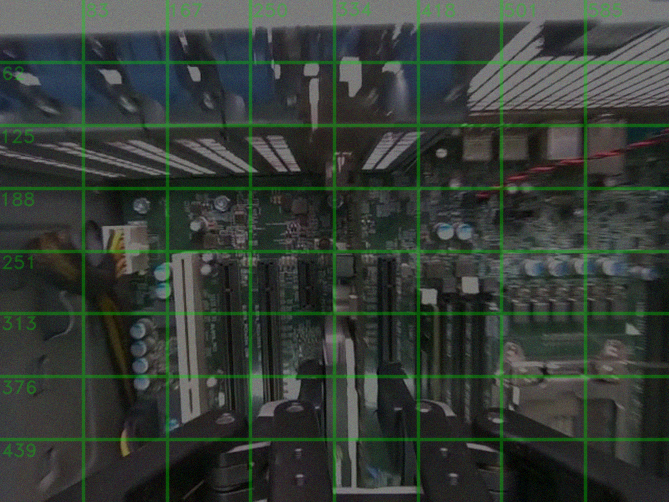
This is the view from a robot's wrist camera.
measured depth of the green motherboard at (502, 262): 22 centimetres
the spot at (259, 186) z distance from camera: 21 centimetres
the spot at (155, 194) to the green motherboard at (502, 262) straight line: 18 centimetres
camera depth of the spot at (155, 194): 21 centimetres
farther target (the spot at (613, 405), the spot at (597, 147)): The spot at (613, 405)
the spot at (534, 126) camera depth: 19 centimetres
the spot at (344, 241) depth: 21 centimetres
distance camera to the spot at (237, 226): 21 centimetres
